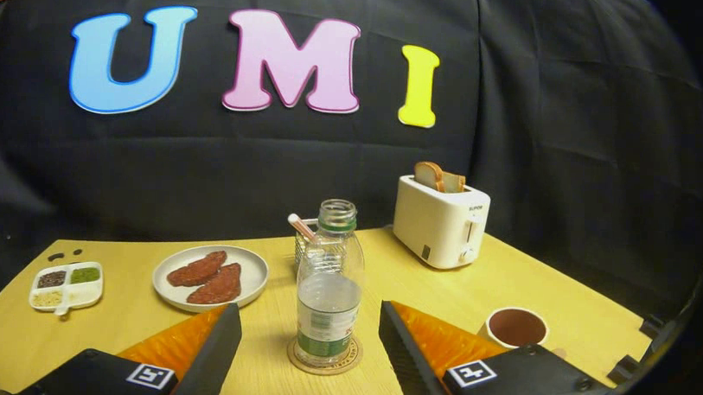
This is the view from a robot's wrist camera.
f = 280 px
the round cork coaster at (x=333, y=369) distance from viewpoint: 0.259 metres.
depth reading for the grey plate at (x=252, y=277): 0.440 metres.
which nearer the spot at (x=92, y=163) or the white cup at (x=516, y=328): The white cup at (x=516, y=328).
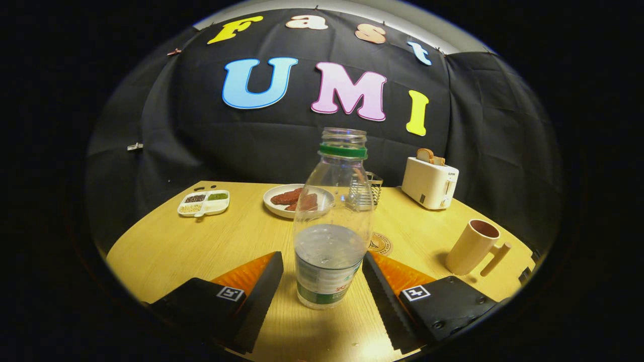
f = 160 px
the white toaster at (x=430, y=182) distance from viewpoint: 0.469 metres.
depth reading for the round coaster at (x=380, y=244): 0.287 metres.
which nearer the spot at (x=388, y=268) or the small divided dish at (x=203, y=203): The spot at (x=388, y=268).
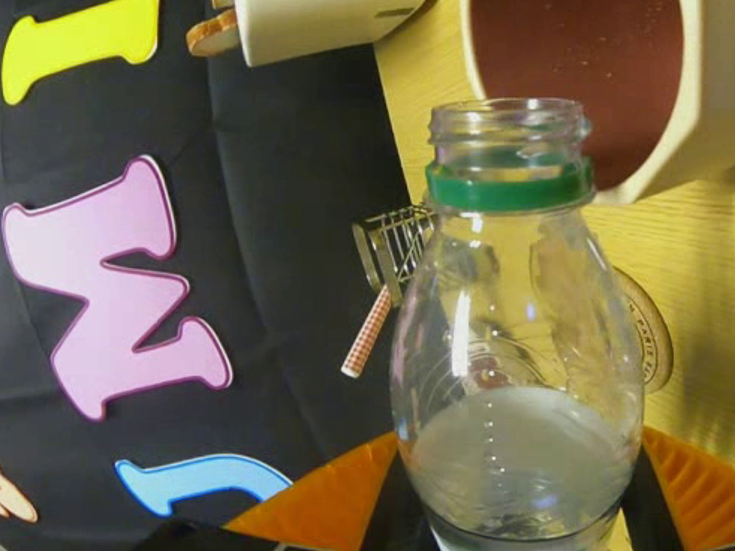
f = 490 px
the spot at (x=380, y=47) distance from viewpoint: 0.569 metres.
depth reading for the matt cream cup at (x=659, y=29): 0.120 metres.
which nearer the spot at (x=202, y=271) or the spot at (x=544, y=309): The spot at (x=544, y=309).
